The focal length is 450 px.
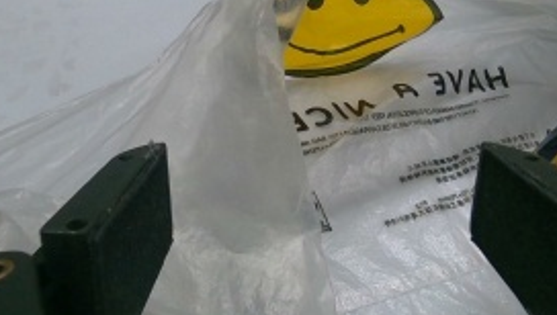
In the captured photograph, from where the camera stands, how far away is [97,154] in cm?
22.4

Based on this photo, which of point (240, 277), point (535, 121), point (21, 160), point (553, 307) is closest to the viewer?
point (553, 307)

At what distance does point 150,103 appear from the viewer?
24.7cm

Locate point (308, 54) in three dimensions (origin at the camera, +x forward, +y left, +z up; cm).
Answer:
(24.7, -1.6, 5.8)

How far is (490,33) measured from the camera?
0.278m

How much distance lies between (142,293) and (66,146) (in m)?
0.164

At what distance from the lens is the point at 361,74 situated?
265mm

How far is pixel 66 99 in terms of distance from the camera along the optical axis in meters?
0.249

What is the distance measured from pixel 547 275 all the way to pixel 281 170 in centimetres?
14.2

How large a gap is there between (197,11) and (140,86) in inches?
3.36

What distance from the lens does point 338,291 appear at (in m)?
0.184

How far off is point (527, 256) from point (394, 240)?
12.1 centimetres

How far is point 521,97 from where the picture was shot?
0.857 ft

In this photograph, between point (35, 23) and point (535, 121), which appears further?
point (35, 23)

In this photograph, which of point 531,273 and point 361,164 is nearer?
point 531,273

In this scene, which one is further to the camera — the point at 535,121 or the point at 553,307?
the point at 535,121

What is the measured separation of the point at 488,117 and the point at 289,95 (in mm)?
112

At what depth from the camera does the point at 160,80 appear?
26.0cm

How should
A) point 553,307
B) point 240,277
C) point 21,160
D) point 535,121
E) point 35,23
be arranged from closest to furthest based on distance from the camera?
1. point 553,307
2. point 240,277
3. point 21,160
4. point 535,121
5. point 35,23

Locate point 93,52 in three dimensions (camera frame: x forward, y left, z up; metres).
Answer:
(0.277, 0.117, 0.067)

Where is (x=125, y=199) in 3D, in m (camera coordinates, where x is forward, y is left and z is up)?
(0.079, 0.027, -0.007)

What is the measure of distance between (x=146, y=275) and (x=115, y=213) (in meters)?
0.020

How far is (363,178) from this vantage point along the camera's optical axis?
0.220 m
